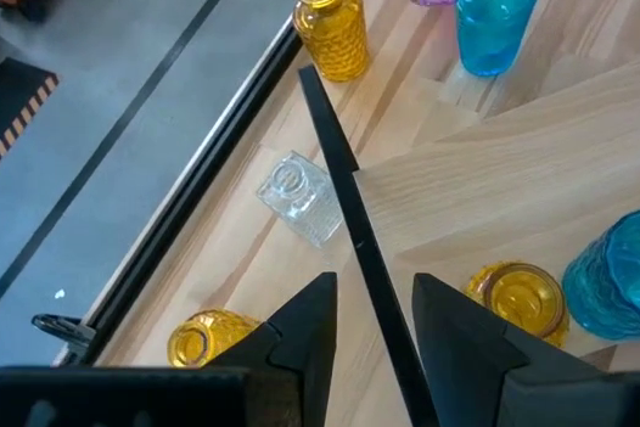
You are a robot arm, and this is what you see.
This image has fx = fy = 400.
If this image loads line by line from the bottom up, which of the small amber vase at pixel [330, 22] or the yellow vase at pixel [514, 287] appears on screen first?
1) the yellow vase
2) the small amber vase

1)

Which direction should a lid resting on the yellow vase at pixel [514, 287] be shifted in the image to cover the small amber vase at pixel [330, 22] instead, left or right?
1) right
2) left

2)

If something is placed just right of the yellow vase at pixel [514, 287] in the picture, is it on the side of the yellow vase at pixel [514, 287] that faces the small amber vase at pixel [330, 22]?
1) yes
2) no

2)

